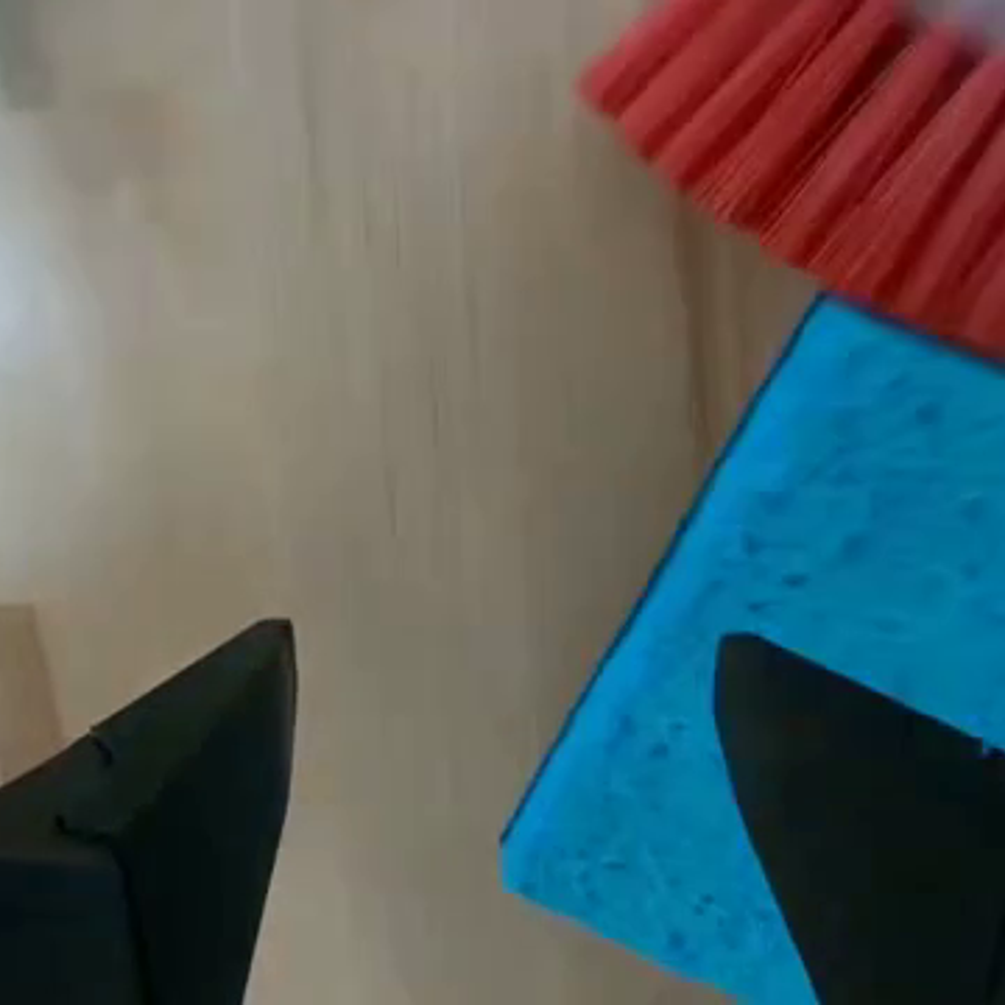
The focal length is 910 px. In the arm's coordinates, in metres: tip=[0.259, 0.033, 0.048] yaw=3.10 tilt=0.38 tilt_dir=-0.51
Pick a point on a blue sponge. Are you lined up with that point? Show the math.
Blue sponge: pixel (928, 615)
Where the gripper would land: (591, 568)
Gap right in the picture ≈ 0.049 m
Gap up in the picture ≈ 0.003 m
Picture right, in the arm's axes = (cos(yaw), sin(yaw)) = (cos(3.10), sin(3.10)) = (-0.999, 0.042)
Picture up, in the arm's axes = (-sin(yaw), cos(yaw)) = (-0.042, -0.999)
Move = gap right × picture right + gap up × picture up = 0.049 × (-0.999, 0.042) + 0.003 × (-0.042, -0.999) = (-0.049, -0.001) m
Target = tip + move = (0.259, 0.033) + (-0.049, -0.001) = (0.210, 0.032) m
Length of the move = √((-0.049)² + (-0.001)²) = 0.049 m
Lined up (within 0.02 m)? 0.049 ≥ 0.02, so no
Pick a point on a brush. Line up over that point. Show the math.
Brush: pixel (872, 154)
Where the gripper would land: (591, 568)
Gap right in the picture ≈ 0.037 m
Gap up in the picture ≈ 0.060 m
Picture right, in the arm's axes = (cos(yaw), sin(yaw)) = (cos(3.10), sin(3.10)) = (-0.999, 0.042)
Picture up, in the arm's axes = (-sin(yaw), cos(yaw)) = (-0.042, -0.999)
Move = gap right × picture right + gap up × picture up = 0.037 × (-0.999, 0.042) + 0.060 × (-0.042, -0.999) = (-0.039, -0.058) m
Target = tip + move = (0.259, 0.033) + (-0.039, -0.058) = (0.220, -0.025) m
Length of the move = √((-0.039)² + (-0.058)²) = 0.070 m
Lined up already (within 0.02 m)? 0.070 ≥ 0.02, so no
